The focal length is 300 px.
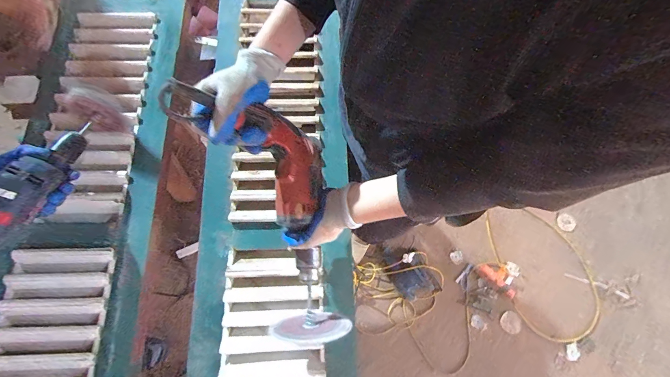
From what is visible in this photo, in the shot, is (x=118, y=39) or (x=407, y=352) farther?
(x=407, y=352)

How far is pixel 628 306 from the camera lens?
4.348ft

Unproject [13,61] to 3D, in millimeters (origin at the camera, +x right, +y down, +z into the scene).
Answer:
(-1586, -628, 1501)

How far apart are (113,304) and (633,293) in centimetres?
188.4

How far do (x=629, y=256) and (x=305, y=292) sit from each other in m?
1.612

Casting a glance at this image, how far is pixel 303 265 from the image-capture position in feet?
1.548

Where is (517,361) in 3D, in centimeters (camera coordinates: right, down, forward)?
(72.8, 69.1, 121.3)

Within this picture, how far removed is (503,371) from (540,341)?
0.646 ft

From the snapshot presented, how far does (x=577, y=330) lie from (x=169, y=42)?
1735 mm

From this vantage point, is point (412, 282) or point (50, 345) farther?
point (412, 282)

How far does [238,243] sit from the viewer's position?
578mm

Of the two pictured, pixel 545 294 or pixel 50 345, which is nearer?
pixel 50 345

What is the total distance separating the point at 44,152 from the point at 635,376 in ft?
6.602

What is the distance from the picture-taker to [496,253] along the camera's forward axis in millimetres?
1336

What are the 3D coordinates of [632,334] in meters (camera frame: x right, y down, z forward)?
(1.250, 0.613, 1.278)

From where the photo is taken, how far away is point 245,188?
1.955 feet

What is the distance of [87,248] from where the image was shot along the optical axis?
0.548 metres

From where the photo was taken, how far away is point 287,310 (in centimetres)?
53.2

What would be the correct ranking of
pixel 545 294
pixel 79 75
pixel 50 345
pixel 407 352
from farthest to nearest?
pixel 545 294
pixel 407 352
pixel 79 75
pixel 50 345

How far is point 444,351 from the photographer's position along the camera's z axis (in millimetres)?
1205

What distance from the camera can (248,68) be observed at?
354 millimetres

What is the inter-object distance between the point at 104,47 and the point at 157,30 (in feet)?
0.401

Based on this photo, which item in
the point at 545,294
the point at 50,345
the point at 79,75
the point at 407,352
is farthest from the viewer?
the point at 545,294
